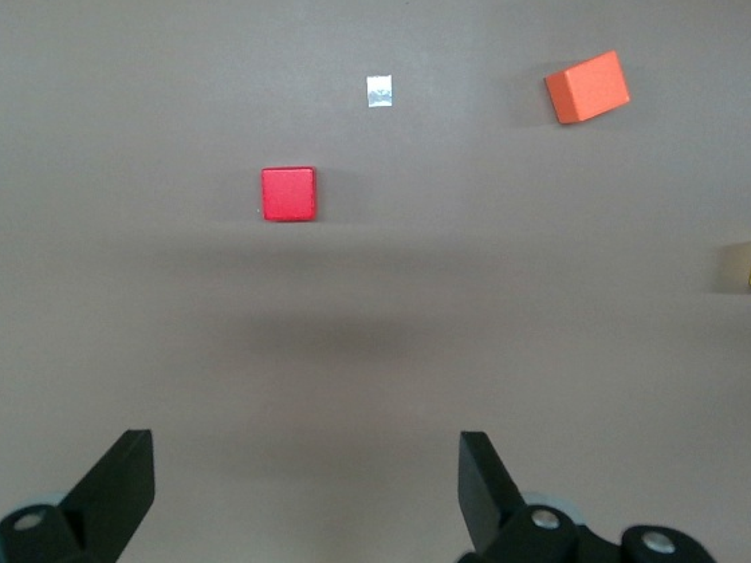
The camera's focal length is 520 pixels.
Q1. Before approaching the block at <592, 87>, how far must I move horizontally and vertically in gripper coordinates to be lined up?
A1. 23.9 cm to the right, then 18.0 cm up

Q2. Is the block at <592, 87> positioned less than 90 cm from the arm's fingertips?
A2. yep

